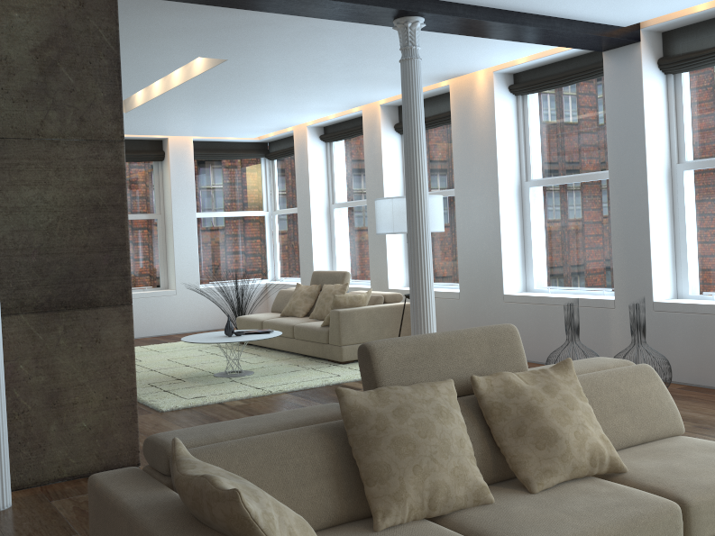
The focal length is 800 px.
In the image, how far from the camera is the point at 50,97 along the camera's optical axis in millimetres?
4579

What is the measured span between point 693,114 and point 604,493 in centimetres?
492

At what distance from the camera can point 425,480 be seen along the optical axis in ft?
8.92

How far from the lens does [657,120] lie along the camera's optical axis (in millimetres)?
6978

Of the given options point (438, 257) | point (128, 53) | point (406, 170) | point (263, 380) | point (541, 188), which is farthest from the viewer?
point (438, 257)

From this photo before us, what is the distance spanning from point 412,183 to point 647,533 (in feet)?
11.1

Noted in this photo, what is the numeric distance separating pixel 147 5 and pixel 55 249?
187cm

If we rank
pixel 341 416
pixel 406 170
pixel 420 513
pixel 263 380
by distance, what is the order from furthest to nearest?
1. pixel 263 380
2. pixel 406 170
3. pixel 341 416
4. pixel 420 513

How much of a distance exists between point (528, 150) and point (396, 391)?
19.9 ft

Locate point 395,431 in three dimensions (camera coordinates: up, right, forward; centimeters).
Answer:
(-56, 13, 276)

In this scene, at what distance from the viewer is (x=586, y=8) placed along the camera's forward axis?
6090 millimetres

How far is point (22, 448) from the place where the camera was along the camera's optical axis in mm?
4517

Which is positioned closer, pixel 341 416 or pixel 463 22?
pixel 341 416

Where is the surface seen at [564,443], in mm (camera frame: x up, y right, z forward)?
(-652, 769, 3034)

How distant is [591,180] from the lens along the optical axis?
25.6 feet

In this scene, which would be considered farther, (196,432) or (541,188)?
(541,188)

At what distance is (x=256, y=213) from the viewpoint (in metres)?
13.2

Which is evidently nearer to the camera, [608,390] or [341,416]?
[341,416]

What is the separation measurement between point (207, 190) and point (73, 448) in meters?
8.43

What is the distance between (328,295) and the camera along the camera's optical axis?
30.9 feet

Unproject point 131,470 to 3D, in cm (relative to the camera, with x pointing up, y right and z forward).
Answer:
(-69, -77, 272)

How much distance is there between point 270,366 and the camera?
849 cm

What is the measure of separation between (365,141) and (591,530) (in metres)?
8.14
